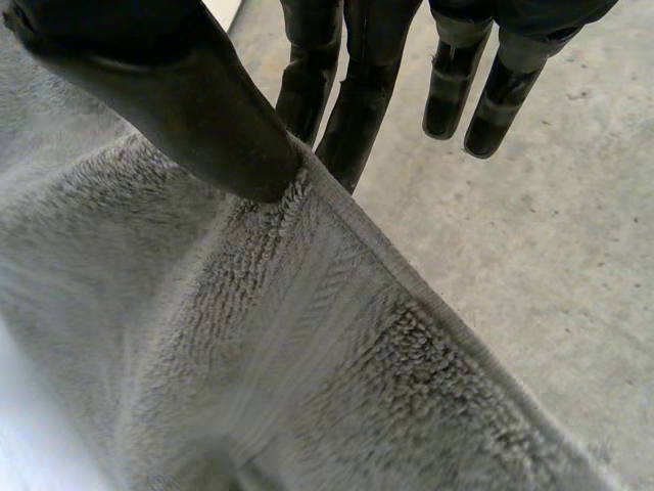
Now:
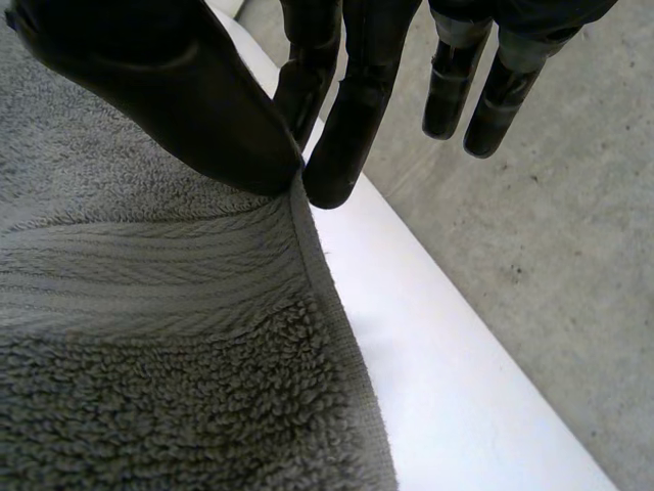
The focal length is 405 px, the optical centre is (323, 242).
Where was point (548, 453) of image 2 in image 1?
out of view
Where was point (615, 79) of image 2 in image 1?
[442, 224]
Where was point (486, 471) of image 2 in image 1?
out of view
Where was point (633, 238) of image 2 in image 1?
[481, 327]
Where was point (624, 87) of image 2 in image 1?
[449, 229]
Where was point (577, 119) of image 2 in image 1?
[428, 251]
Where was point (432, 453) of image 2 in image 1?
out of view
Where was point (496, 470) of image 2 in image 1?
out of view
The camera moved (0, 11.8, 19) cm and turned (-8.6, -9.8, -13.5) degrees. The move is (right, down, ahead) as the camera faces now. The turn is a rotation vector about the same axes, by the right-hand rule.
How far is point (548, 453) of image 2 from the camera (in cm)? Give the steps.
In image 1: out of view, so can't triangulate
Estimated depth ≈ 40.9 cm
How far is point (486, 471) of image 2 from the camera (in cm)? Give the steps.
In image 1: out of view, so can't triangulate
Estimated depth ≈ 35.5 cm
